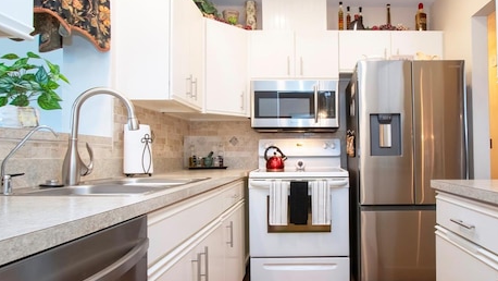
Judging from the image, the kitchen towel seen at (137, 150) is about 28 cm long.
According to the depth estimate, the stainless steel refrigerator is 266 cm from the camera.
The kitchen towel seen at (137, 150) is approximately 16 cm in width.
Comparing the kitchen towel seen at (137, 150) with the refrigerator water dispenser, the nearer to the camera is the kitchen towel.
